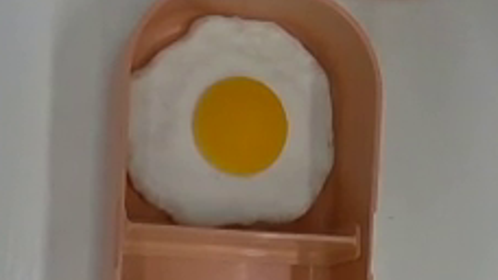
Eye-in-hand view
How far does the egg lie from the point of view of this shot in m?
0.345
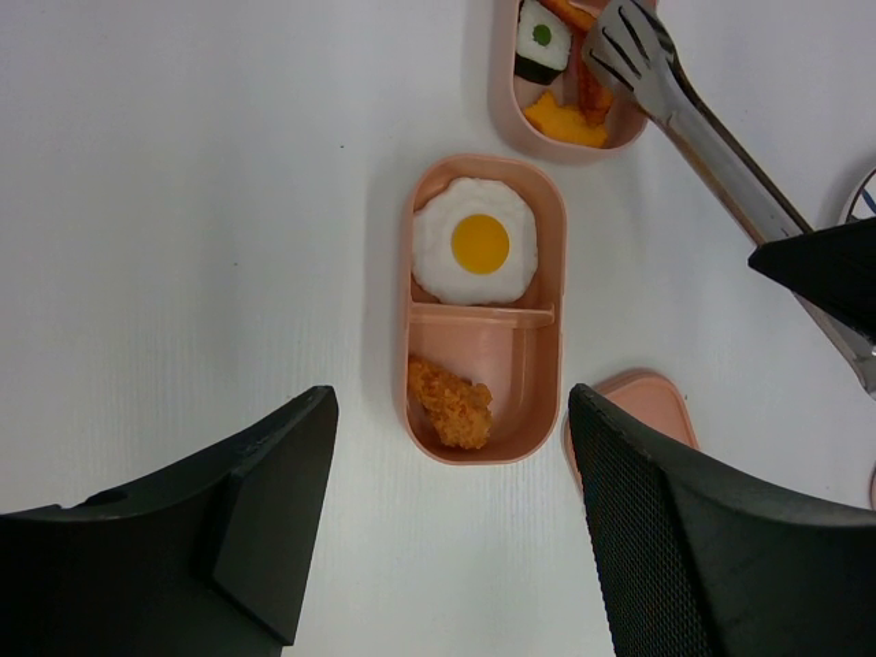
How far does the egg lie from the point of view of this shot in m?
0.355
